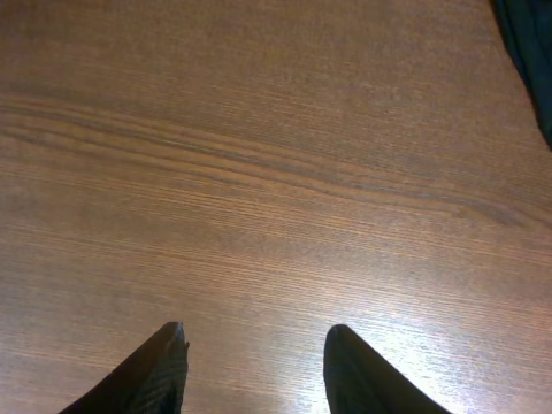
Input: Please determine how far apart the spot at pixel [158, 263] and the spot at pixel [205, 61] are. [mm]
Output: Close to 168 mm.
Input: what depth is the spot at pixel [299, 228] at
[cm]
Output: It's 31.3 cm away.
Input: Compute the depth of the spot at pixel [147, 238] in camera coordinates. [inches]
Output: That's 11.7 in.
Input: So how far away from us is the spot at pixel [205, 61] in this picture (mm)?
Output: I'd estimate 294 mm.
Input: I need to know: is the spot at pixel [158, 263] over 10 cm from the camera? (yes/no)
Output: yes
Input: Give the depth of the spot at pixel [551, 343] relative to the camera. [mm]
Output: Roughly 350 mm from the viewpoint.
